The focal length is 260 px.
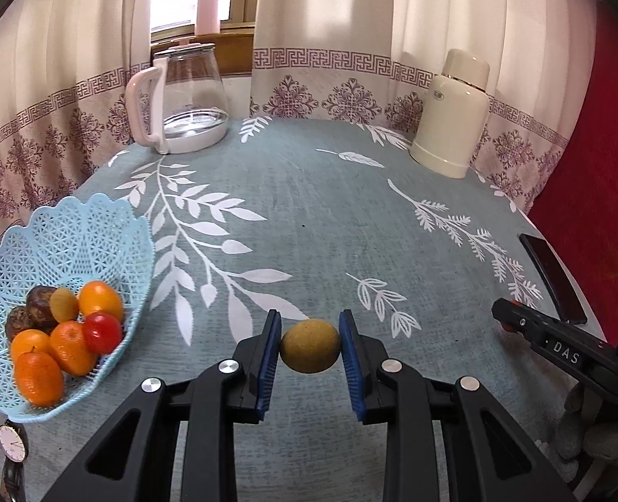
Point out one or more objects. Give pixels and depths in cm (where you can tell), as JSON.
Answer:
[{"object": "basket", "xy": [79, 238]}, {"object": "brown fruit", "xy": [310, 346], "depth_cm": 10.3}]

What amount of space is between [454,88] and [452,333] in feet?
1.319

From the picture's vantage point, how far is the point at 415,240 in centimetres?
27.1

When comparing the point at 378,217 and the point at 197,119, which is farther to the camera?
the point at 197,119

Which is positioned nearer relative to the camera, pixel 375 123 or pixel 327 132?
pixel 327 132

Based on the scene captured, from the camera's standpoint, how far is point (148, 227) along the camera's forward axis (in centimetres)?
17.1

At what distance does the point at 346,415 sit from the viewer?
137 mm

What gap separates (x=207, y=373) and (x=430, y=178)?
43.3 cm

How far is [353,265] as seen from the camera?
0.771ft

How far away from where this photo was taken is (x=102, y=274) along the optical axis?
186 millimetres

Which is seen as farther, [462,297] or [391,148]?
[391,148]

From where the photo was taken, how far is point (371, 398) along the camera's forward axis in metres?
0.066

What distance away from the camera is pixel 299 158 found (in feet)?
1.244

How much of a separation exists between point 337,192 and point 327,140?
182 millimetres

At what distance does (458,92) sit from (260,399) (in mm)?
496

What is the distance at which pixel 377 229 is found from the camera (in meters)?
0.278

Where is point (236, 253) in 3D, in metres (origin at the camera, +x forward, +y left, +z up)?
(0.230, 0.066, -0.002)

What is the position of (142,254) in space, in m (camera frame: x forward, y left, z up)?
(0.167, 0.126, -0.002)
